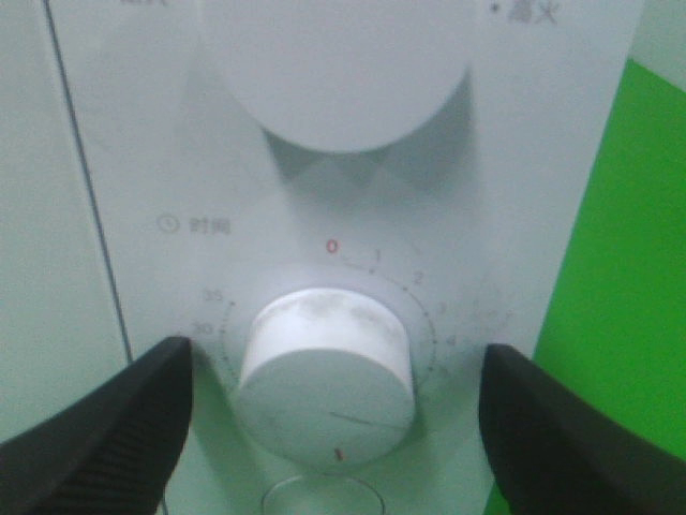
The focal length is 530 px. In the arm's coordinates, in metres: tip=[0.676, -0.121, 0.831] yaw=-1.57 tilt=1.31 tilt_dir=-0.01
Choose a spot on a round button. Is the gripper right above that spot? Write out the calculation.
Round button: at (323, 499)
Where the gripper would land: (344, 377)
Offset right in the picture ≈ -0.003 m
Offset up in the picture ≈ 0.001 m
Picture right, in the arm's axes = (cos(yaw), sin(yaw)) = (cos(-1.57), sin(-1.57)) = (0.001, -1.000)
Picture up, in the arm's axes = (-sin(yaw), cos(yaw)) = (1.000, 0.001)
Move = offset right × picture right + offset up × picture up = -0.003 × (0.001, -1.000) + 0.001 × (1.000, 0.001) = (0.001, 0.003) m
New position = tip + move = (0.676, -0.121) + (0.001, 0.003) = (0.677, -0.118) m
Length of the move = √(0.001² + 0.003²) = 0.003 m
Lined up (within 0.02 m)? 0.003 < 0.02, so yes
